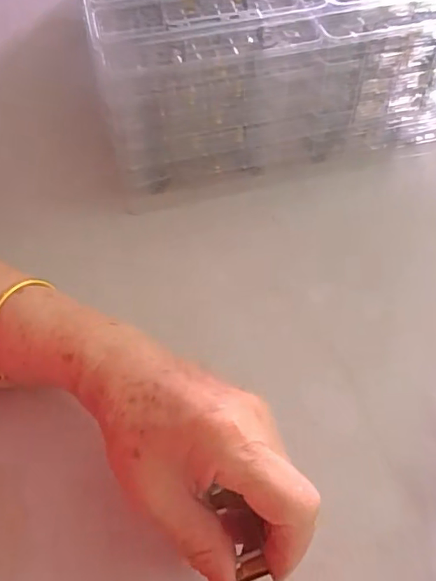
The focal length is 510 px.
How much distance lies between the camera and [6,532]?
319mm

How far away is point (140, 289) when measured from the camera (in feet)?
1.357

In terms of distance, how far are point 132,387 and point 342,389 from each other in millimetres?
162

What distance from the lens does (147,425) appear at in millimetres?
260

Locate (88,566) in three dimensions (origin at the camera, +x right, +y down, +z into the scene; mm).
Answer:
(-74, 154, 312)

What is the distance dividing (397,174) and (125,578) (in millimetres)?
385

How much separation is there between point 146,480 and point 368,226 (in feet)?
0.933

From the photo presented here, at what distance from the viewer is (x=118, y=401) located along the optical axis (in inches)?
10.67

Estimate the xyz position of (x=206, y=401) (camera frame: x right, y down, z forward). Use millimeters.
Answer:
(-5, 53, 257)

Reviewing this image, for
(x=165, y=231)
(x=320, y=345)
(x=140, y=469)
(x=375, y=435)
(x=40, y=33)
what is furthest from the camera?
(x=40, y=33)

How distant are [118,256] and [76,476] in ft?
0.566

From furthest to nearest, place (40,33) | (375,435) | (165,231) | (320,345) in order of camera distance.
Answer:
(40,33) → (165,231) → (320,345) → (375,435)

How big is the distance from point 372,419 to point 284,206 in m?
0.192

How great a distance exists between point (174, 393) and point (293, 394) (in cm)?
12.3

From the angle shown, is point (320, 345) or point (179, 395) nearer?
point (179, 395)

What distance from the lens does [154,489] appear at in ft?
0.851

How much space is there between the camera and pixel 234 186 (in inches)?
18.26

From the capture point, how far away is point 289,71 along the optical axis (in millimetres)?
370

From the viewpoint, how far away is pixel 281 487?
0.237 m

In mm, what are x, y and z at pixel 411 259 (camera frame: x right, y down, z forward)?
(163, -27, 427)

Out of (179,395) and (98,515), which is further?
(98,515)

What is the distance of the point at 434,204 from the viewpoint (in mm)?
456

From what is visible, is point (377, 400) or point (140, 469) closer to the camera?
point (140, 469)
